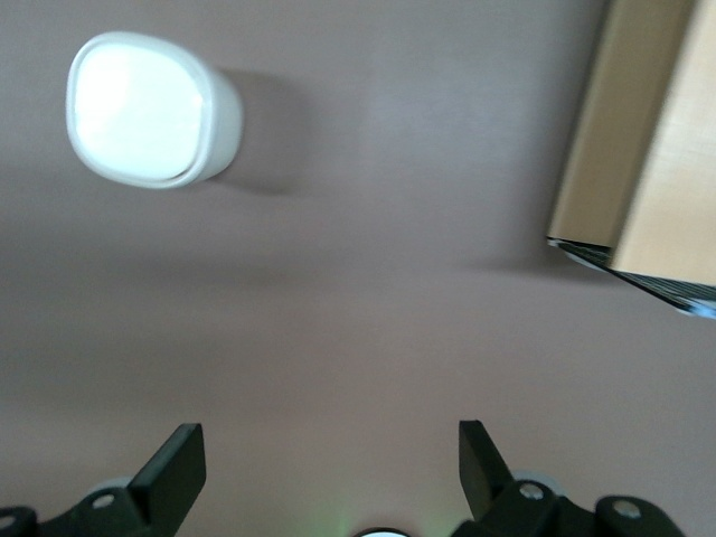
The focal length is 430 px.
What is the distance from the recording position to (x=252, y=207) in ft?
1.798

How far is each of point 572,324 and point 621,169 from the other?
0.706 feet

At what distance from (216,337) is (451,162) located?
1.283ft

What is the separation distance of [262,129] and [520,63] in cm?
31.6

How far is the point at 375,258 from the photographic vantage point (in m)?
0.567

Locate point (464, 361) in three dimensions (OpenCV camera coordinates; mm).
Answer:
(143, 131, 607)

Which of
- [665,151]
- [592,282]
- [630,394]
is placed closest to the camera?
[665,151]

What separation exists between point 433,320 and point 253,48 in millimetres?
407

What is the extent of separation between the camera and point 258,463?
652mm

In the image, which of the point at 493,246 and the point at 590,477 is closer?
the point at 493,246

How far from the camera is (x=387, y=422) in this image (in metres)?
0.633

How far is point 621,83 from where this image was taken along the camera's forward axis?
48.1 cm

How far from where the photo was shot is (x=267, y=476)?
2.160ft

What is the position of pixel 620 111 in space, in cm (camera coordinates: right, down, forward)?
(29.4, -18.1, 48.8)

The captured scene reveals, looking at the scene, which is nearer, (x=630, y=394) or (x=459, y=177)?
(x=459, y=177)

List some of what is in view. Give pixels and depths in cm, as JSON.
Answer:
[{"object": "basket", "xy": [642, 168], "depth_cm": 38.6}, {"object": "trash can", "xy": [152, 110], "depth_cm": 38.6}]

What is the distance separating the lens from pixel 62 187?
1.775 ft

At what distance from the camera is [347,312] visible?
587 mm
